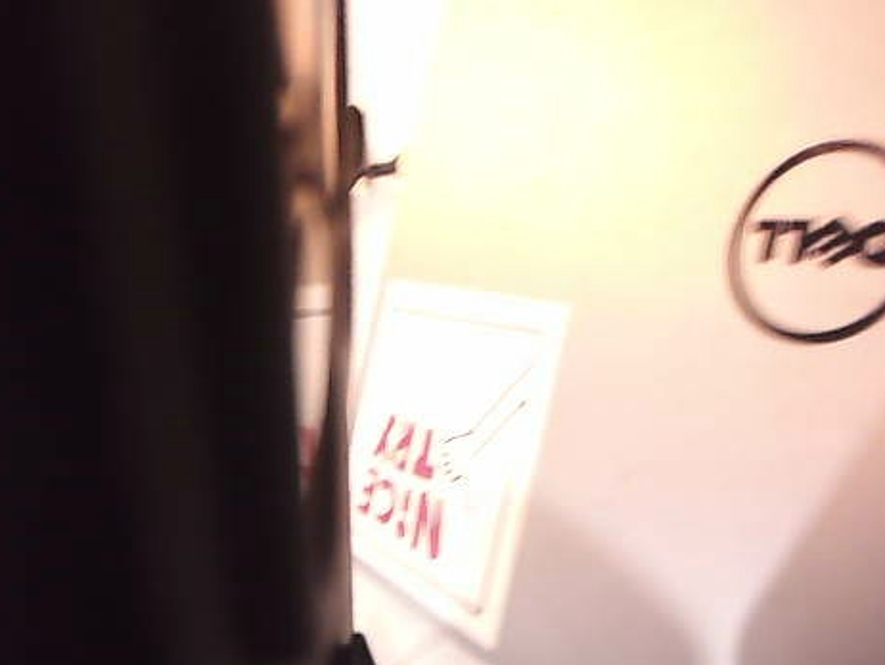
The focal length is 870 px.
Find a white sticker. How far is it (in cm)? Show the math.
Location: (460, 374)
Edge pixels: (412, 595), (477, 292)
Size in the image = sqrt((477 - 412)^2 + (595 - 292)^2) = 310 px
Physical size: about 9.1 cm
Depth = focal length * physical size / size in the image = 870 * 9.1 / 310 = 25.5 cm
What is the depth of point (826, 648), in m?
0.152
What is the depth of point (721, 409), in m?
0.179
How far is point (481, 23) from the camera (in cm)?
28.3
